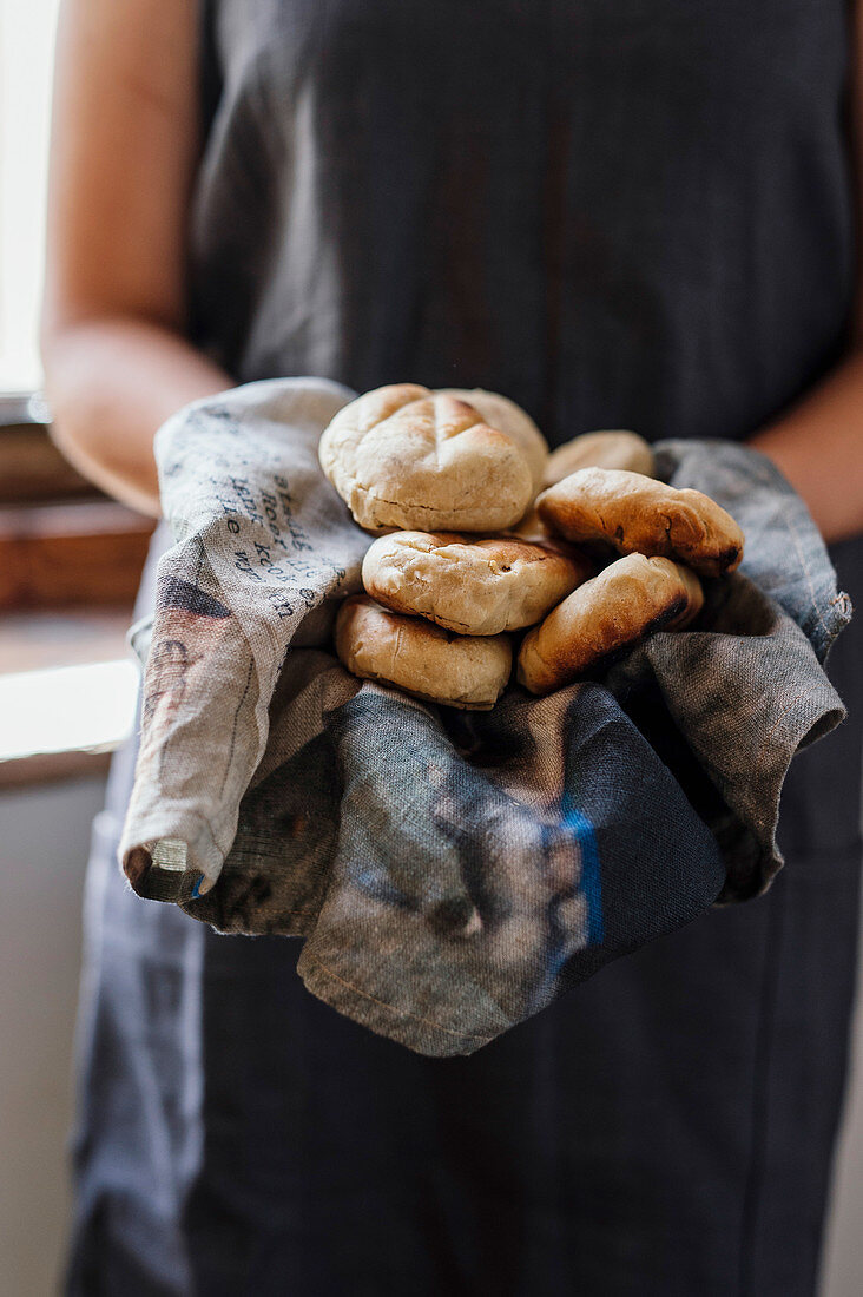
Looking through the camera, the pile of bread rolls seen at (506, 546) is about 23.0 in away.
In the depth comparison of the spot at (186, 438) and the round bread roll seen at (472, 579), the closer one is the round bread roll seen at (472, 579).
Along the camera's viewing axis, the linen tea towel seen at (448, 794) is 21.0 in out.
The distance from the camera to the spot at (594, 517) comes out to 23.3 in.
